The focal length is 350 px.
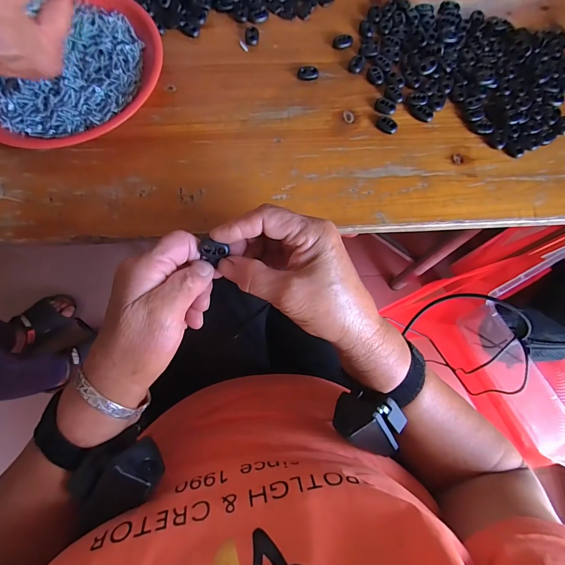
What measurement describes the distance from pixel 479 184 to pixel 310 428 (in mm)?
284

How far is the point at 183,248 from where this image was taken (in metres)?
0.247

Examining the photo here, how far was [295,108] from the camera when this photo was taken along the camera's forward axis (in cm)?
35.6

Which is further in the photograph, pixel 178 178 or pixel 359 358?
pixel 178 178

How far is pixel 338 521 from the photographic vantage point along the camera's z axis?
0.190 metres

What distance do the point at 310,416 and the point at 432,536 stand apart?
158mm

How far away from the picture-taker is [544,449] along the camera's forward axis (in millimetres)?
565

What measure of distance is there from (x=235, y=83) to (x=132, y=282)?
258mm

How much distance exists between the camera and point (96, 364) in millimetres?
220

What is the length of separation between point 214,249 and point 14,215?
21.1 cm

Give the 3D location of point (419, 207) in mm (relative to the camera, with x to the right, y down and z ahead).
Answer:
(132, -72, 335)

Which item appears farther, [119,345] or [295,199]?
[295,199]

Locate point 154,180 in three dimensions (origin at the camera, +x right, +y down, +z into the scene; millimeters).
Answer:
(-124, -99, 334)

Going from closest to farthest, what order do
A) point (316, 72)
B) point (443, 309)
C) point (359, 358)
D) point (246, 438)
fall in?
point (359, 358), point (246, 438), point (316, 72), point (443, 309)

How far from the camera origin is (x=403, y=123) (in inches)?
14.05

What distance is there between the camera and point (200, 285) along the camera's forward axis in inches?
9.56

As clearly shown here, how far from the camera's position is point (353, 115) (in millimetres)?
357

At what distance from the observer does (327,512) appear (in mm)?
195

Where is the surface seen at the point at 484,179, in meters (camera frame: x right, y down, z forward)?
(0.200, -0.102, 0.343)

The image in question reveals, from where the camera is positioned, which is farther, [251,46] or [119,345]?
[251,46]

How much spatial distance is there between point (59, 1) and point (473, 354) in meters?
0.689

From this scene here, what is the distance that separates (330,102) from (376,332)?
25.0cm

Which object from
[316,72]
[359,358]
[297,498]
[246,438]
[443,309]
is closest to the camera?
[297,498]
